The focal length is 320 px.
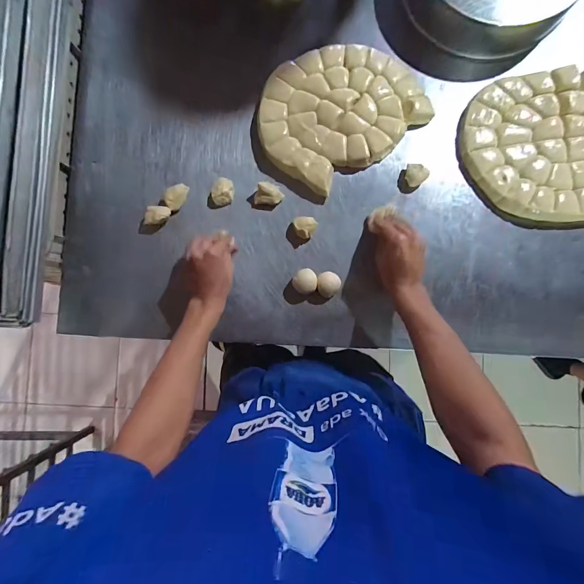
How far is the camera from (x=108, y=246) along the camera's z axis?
0.578 m

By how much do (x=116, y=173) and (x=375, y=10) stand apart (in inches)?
22.74

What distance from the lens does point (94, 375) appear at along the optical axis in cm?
153.4

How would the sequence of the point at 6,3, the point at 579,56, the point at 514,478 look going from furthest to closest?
the point at 579,56
the point at 6,3
the point at 514,478

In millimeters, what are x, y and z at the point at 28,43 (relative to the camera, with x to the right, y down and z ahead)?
(-387, -366, 467)

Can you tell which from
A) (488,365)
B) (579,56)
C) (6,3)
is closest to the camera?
(6,3)

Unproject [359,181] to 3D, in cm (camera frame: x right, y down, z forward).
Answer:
(12.4, -20.2, 58.2)

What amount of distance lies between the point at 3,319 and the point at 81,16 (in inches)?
24.71

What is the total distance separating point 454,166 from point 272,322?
43.2 centimetres

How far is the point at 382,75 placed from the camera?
0.574m

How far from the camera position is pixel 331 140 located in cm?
56.9

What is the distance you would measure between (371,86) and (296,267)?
34.9cm

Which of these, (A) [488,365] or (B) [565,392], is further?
(A) [488,365]

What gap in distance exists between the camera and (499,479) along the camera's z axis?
28.4 centimetres

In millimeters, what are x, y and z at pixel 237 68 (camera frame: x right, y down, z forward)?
(-106, -433, 615)

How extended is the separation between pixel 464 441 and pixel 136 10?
35.64 inches

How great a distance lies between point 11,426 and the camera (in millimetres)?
1472

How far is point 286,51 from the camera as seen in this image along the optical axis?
0.622m

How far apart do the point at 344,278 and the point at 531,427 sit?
143.9 cm

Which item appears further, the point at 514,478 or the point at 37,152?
the point at 37,152

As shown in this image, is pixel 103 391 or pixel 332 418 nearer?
pixel 332 418

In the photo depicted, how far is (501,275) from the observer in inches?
22.16

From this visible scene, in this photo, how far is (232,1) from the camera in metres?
0.624
